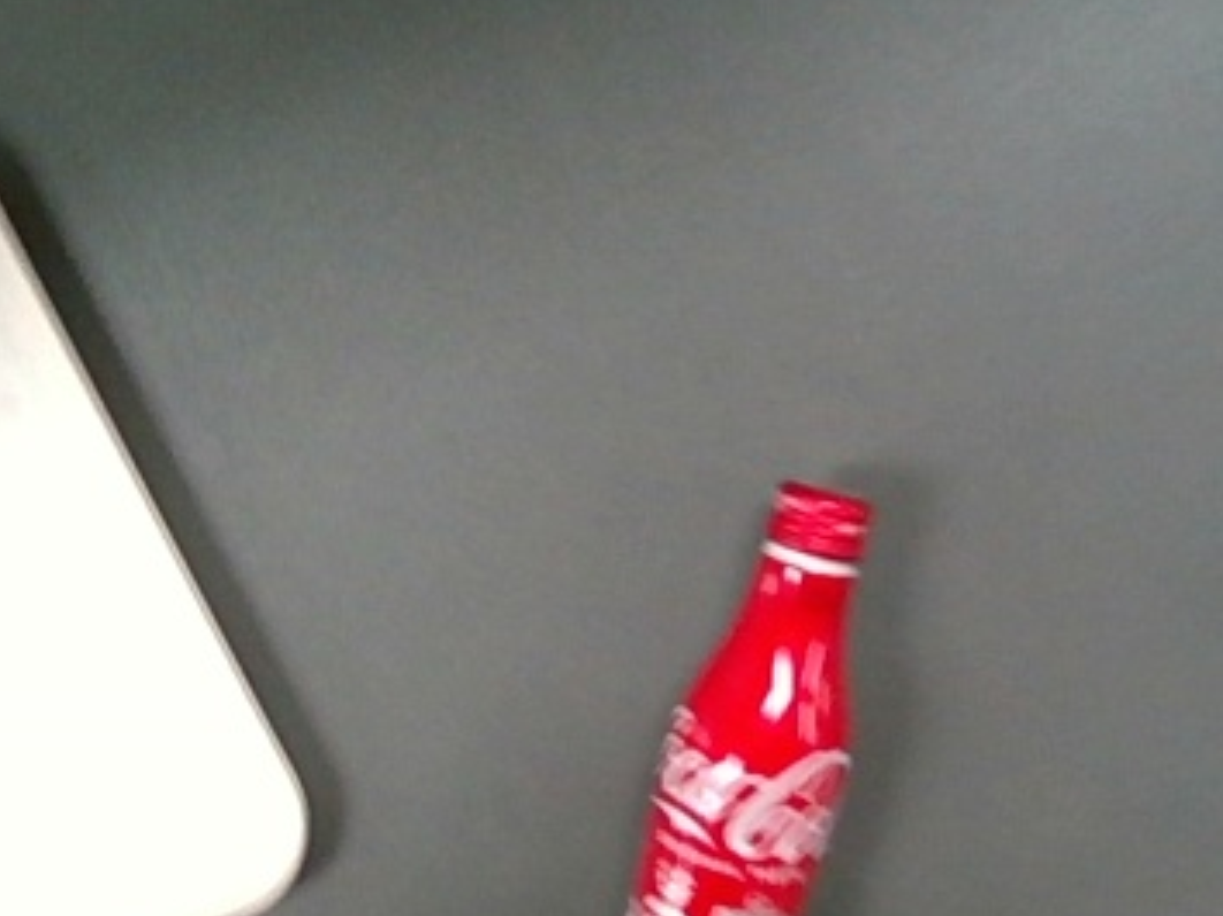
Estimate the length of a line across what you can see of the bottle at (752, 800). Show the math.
Real size ~ 5.2 cm
Edges: (658, 775), (835, 822)
Apparent size = sqrt((835 - 658)**2 + (822 - 775)**2) = 183 px
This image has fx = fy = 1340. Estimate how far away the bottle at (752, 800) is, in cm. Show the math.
Depth = focal length * real size / apparent size = 1340 * 5.2 / 183 = 38.1 cm
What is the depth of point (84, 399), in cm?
39.6
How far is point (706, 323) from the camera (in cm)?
38.8
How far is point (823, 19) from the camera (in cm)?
37.0
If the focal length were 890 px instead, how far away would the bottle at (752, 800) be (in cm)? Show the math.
Depth = focal length * real size / apparent size = 890 * 5.2 / 183 = 25.3 cm
